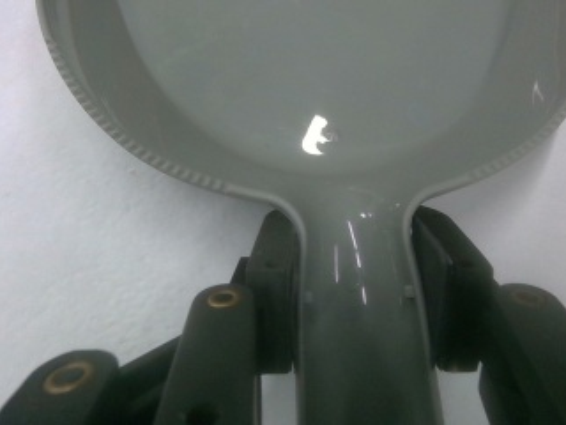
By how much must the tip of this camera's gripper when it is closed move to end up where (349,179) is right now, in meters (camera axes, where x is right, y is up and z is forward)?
(-0.001, 0.017, -0.005)

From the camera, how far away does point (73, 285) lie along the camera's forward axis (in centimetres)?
12.6

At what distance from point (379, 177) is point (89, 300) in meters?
0.10

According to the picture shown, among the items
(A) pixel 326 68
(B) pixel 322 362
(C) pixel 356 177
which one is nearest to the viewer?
(B) pixel 322 362

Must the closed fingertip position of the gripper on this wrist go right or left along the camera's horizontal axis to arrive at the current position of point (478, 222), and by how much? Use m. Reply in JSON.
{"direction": "right", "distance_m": 0.046}

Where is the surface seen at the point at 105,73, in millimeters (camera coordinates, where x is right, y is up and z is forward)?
(-49, 39, 112)

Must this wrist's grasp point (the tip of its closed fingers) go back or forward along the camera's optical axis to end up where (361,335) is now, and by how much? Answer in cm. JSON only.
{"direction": "back", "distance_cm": 3.6}

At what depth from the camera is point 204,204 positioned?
12.9cm

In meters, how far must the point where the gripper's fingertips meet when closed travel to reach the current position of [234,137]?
0.05

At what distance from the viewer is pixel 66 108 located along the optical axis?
0.468 ft

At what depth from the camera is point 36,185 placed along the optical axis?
0.444 feet

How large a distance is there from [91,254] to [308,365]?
86 mm

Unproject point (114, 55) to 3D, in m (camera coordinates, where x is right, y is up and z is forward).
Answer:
(-0.051, 0.047, 0.120)

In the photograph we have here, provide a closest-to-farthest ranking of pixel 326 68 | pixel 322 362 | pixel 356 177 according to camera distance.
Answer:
pixel 322 362 < pixel 356 177 < pixel 326 68

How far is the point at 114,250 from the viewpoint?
128mm

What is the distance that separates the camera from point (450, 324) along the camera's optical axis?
7.0 cm

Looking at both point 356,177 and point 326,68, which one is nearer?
point 356,177

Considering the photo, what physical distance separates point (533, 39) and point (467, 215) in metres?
0.06

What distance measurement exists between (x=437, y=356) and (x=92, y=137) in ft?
0.42

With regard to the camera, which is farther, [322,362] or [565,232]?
[565,232]

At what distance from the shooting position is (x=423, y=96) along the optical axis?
12.5cm

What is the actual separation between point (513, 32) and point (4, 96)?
7.18 inches

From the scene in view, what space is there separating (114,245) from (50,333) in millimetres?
31

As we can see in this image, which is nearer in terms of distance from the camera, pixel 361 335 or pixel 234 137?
pixel 361 335

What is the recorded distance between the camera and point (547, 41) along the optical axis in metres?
0.12

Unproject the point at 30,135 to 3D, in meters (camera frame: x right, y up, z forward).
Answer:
(-0.087, 0.027, 0.141)

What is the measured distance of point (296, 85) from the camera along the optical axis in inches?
4.99
